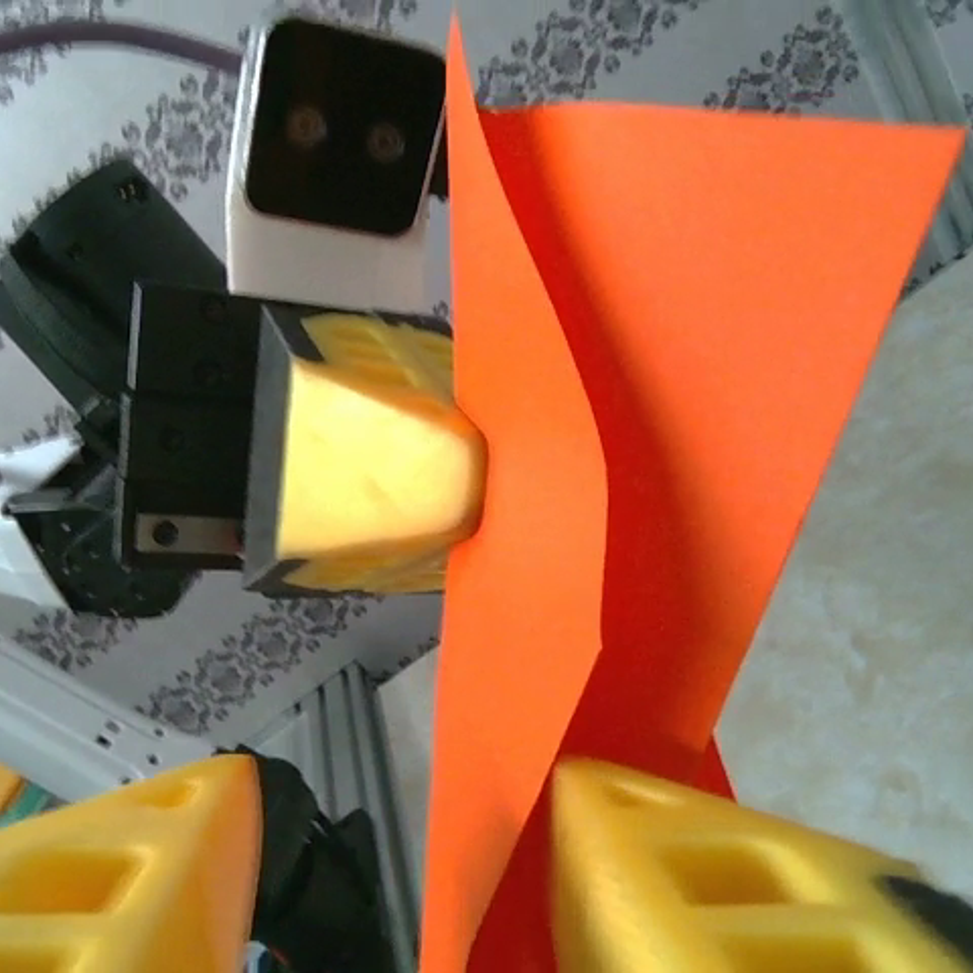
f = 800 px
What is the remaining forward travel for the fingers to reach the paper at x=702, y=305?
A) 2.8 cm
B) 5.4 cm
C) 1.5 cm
C
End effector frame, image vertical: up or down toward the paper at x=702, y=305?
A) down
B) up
B
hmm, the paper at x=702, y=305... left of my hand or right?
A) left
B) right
B
